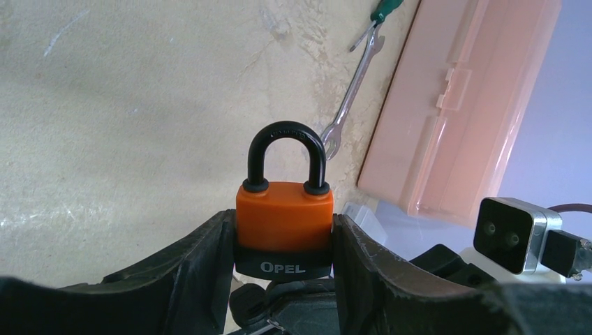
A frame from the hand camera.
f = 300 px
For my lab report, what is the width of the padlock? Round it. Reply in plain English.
My estimate is 4 centimetres.
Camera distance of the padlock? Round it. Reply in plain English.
That's 12 centimetres.
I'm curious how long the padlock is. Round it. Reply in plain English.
close to 7 centimetres
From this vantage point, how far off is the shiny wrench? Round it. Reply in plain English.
Roughly 43 centimetres from the viewpoint.
